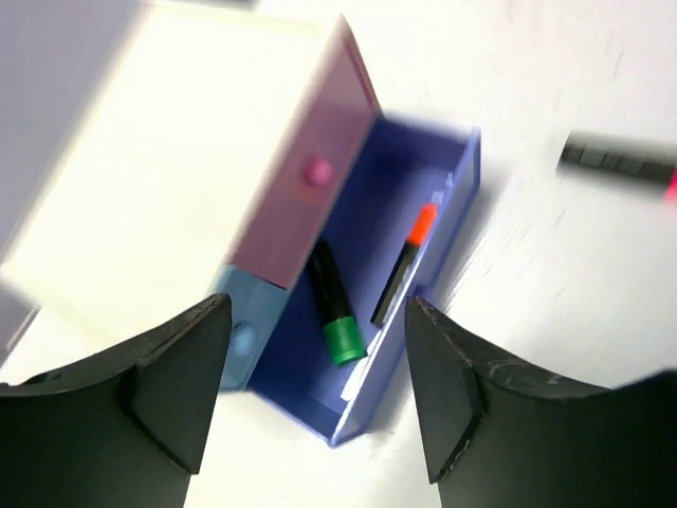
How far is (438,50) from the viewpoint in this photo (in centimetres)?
40.7

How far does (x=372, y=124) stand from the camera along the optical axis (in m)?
0.305

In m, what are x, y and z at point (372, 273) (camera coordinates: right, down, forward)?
(0.037, 0.013, 0.361)

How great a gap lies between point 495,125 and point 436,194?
0.268ft

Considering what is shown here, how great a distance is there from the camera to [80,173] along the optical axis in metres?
0.284

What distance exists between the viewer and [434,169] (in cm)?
36.2

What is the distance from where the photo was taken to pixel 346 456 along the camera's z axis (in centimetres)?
32.6

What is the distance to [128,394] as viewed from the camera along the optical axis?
0.078 m

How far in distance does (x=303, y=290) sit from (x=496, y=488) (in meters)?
0.312

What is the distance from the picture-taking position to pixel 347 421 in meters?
0.268

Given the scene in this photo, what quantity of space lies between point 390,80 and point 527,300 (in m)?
0.248

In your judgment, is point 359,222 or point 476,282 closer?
point 476,282

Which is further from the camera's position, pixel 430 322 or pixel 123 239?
pixel 123 239

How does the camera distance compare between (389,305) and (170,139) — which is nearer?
(170,139)

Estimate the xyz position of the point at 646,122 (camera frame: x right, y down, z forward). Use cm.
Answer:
(25.0, -10.7, 32.4)

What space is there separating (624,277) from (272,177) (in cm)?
26.2

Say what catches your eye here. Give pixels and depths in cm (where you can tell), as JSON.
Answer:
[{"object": "orange-capped highlighter", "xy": [407, 264]}, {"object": "green-capped highlighter", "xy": [334, 303], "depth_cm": 34.2}, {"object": "white box", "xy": [159, 159], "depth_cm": 26.3}, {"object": "periwinkle drawer", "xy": [460, 202], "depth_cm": 31.3}]

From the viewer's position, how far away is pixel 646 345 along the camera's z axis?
0.927ft
